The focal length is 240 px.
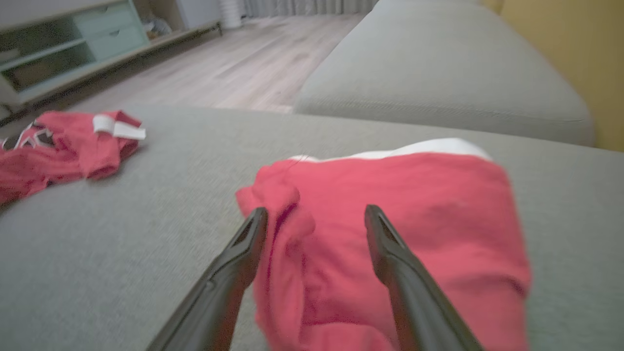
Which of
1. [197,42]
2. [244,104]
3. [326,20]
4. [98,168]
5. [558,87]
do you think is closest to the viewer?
[98,168]

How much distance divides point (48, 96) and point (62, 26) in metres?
0.498

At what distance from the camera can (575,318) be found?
0.419ft

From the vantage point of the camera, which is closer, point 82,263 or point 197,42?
point 82,263

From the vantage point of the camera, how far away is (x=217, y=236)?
191mm

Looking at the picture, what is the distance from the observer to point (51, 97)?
5.705 ft

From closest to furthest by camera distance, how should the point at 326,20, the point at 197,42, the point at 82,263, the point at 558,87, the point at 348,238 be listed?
the point at 348,238 → the point at 82,263 → the point at 558,87 → the point at 197,42 → the point at 326,20

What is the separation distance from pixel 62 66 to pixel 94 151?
2.146 m

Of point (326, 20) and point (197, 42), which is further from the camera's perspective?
point (326, 20)

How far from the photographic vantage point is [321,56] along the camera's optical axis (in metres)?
1.773

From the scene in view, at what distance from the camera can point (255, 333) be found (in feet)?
0.455

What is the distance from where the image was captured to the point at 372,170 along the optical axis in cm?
15.9

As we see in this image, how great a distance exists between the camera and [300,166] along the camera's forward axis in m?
0.181

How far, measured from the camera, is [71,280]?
0.587ft

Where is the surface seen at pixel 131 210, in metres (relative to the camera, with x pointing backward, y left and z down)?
(-0.223, 0.169, 0.014)

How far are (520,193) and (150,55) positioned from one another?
9.959 feet

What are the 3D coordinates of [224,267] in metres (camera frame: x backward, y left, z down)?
(-0.079, 0.029, 0.024)

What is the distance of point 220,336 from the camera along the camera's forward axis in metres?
0.062

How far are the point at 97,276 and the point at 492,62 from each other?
2.267 feet

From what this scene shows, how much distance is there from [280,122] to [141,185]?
0.600 feet

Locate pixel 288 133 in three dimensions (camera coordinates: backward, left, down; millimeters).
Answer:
(-305, 29, -79)

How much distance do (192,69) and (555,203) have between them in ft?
7.276

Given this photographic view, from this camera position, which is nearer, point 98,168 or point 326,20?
point 98,168
